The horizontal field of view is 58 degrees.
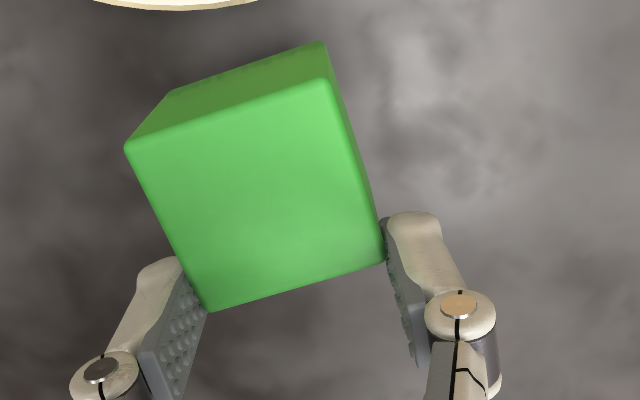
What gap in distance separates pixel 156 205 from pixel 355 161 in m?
0.042

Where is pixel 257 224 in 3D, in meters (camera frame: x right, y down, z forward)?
(-0.013, 0.005, 0.124)

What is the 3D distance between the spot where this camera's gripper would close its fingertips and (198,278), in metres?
0.021

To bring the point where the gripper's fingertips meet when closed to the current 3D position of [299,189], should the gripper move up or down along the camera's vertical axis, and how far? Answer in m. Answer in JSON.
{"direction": "up", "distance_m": 0.023}

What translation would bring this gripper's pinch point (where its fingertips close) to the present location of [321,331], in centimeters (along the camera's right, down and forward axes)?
(0.7, 3.4, 11.5)

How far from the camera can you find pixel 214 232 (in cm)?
12.4

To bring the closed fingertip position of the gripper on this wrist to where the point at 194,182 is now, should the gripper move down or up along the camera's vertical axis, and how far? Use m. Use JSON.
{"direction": "up", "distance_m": 0.025}

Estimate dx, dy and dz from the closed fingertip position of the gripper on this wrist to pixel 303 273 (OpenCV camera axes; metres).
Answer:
(0.003, -0.005, 0.001)

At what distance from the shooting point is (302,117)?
114 mm

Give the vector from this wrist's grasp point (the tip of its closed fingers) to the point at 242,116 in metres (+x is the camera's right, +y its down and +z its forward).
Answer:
(-0.009, -0.037, -0.014)

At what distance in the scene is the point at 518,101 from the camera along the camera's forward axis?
7.95 inches

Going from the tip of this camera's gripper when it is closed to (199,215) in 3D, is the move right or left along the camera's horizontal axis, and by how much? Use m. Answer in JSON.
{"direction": "left", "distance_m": 0.019}

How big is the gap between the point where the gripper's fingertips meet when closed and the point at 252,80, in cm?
4.9

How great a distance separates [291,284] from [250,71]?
0.170ft

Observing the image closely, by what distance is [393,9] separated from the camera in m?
0.188

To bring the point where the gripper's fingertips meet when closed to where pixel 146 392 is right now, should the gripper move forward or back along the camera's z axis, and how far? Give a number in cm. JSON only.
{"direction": "back", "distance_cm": 2.1}

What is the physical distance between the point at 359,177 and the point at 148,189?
4.3 cm

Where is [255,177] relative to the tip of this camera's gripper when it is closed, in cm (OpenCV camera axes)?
(-0.7, -2.6, -0.9)

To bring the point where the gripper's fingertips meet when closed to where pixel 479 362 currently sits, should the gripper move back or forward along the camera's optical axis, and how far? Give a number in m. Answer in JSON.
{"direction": "back", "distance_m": 0.036}

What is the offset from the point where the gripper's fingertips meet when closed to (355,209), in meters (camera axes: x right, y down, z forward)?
(0.014, -0.019, -0.005)
